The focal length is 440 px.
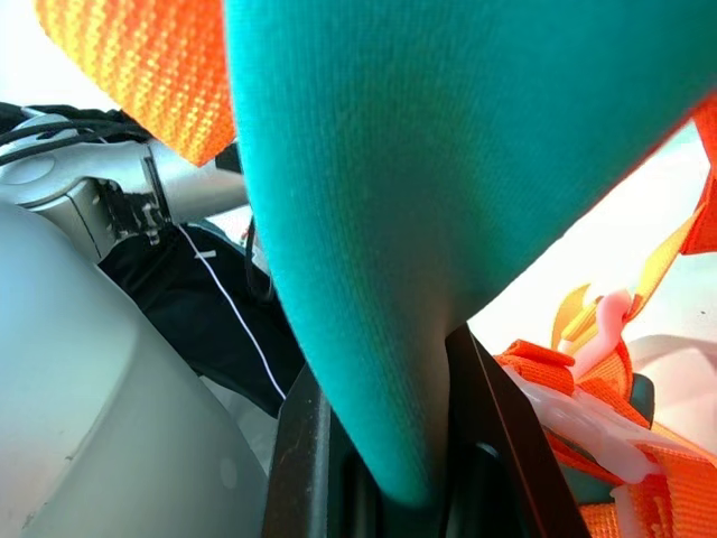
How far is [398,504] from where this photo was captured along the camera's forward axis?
0.06 m

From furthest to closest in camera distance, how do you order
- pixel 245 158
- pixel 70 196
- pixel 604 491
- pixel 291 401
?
pixel 70 196, pixel 604 491, pixel 291 401, pixel 245 158

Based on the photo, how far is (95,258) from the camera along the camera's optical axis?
0.28m

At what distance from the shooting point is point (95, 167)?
0.28 m

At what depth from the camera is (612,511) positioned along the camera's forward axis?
10.5cm

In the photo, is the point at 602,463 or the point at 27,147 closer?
the point at 602,463

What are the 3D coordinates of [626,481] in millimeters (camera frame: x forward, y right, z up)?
(105, 66, -51)

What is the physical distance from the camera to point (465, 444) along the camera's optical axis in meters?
0.06

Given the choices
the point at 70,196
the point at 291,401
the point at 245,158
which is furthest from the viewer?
the point at 70,196

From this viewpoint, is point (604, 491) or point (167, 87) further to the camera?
point (604, 491)

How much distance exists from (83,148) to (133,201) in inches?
1.74

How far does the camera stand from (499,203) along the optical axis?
2.46 inches

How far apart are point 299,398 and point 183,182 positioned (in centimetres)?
28.4

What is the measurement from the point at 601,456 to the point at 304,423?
3.30 inches

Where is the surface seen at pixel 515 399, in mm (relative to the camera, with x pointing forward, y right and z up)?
(66, 25, -20)

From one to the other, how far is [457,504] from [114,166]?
0.30 meters

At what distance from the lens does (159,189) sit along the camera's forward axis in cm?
31.4

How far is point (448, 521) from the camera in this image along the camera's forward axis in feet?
0.20

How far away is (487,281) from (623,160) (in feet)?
0.09

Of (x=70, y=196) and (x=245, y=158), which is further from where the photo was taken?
(x=70, y=196)

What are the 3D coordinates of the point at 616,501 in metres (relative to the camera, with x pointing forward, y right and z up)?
(0.105, 0.064, -0.056)

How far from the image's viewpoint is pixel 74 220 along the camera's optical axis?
0.26m

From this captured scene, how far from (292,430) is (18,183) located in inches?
11.23
